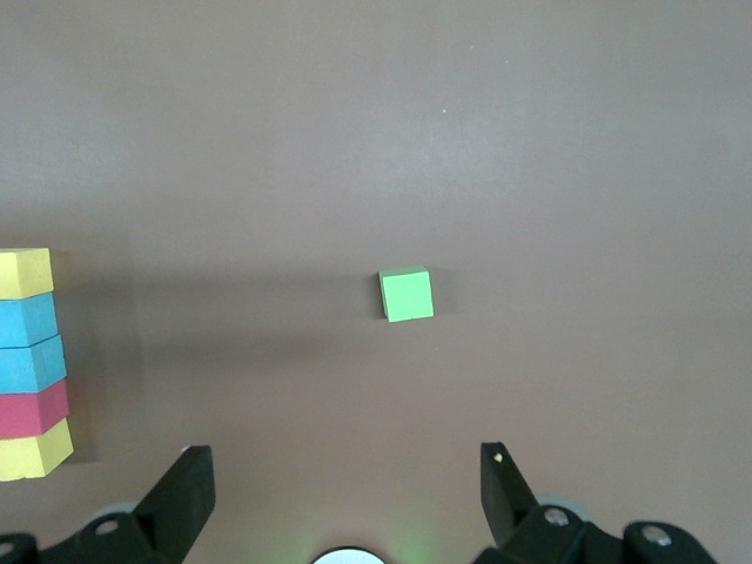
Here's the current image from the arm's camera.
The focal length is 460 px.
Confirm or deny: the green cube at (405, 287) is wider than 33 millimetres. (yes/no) Yes
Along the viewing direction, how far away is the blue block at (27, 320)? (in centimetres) 57.0 centimetres
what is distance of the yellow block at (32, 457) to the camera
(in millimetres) 598 millimetres
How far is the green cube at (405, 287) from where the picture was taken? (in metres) 0.578 metres
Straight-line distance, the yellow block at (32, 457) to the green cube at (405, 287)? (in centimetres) 54.4 centimetres
